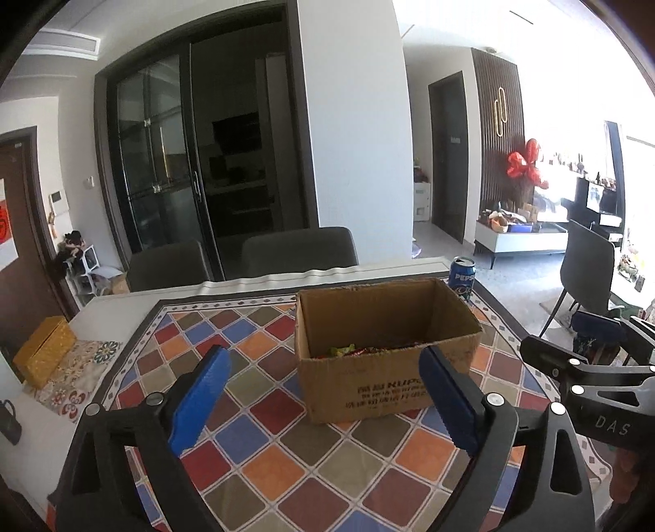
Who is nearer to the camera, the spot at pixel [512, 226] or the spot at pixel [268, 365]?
When the spot at pixel [512, 226] and the spot at pixel [268, 365] are compared by distance to the camera, the closer is the spot at pixel [268, 365].

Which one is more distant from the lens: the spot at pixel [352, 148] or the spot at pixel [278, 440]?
Of the spot at pixel [352, 148] and the spot at pixel [278, 440], the one with the larger depth is the spot at pixel [352, 148].

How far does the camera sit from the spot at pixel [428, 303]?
From the viewpoint of this photo, the spot at pixel [428, 303] is 0.40 m away.

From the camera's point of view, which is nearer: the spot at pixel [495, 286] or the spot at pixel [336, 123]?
Weighing the spot at pixel [495, 286] against the spot at pixel [336, 123] for camera distance, the nearer is the spot at pixel [336, 123].

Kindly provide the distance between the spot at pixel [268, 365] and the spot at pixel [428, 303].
The direct distance between the spot at pixel [268, 365] and the spot at pixel [428, 303] works out to 0.31 m.

